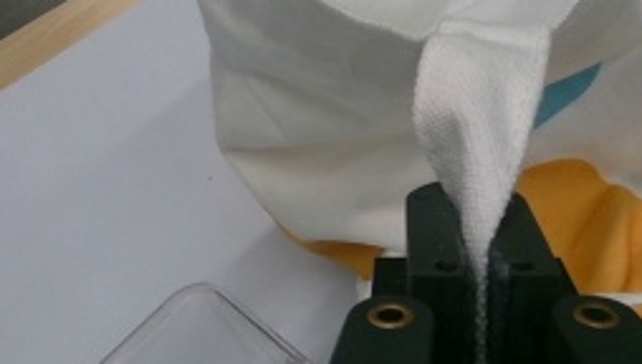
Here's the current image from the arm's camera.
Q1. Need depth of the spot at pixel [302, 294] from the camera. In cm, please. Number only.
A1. 24.0

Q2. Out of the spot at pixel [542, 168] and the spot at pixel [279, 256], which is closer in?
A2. spot at pixel [542, 168]

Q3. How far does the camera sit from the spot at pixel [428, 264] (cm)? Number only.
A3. 8.1

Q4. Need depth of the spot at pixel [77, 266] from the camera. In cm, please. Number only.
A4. 27.8

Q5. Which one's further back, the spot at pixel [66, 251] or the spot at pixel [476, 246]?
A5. spot at pixel [66, 251]

